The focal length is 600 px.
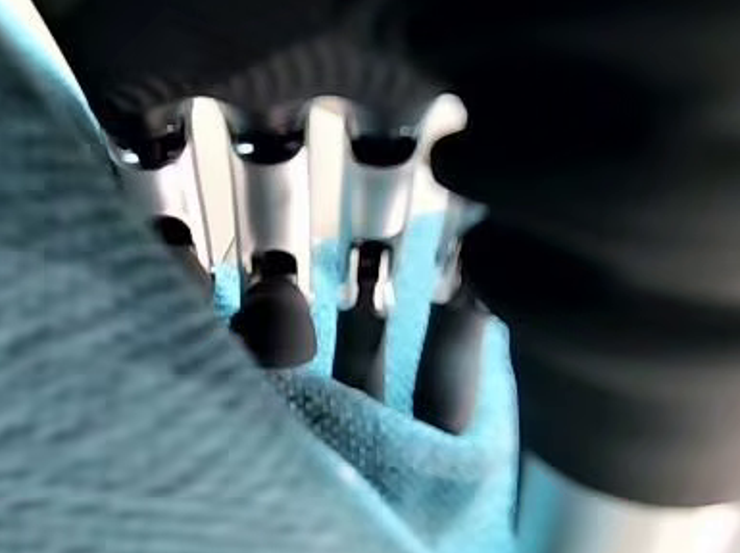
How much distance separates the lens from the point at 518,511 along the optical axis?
74 millimetres

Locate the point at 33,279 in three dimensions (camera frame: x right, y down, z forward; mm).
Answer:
(-32, 0, 58)

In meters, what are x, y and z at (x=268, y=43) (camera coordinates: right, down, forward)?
(-0.012, -0.026, 0.074)

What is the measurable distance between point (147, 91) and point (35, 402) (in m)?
0.051

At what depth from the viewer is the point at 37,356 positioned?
0.057 metres

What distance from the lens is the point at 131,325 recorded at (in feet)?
0.203

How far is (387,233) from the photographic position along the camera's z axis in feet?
0.442

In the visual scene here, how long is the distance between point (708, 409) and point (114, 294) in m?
0.058

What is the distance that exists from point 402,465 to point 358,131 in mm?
64

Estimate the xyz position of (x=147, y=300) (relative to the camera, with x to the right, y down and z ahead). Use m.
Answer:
(-0.023, 0.003, 0.063)

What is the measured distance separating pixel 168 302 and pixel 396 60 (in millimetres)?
35

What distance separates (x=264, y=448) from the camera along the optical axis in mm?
67

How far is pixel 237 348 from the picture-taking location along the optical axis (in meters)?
0.068

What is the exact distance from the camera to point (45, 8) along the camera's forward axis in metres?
0.078

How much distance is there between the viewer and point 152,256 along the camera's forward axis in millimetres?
65

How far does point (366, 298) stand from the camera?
0.455ft

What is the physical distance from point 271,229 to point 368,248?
2.6 cm

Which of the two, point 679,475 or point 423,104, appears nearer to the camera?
point 679,475

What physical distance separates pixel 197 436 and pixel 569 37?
5.1 centimetres

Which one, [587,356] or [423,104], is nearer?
[587,356]
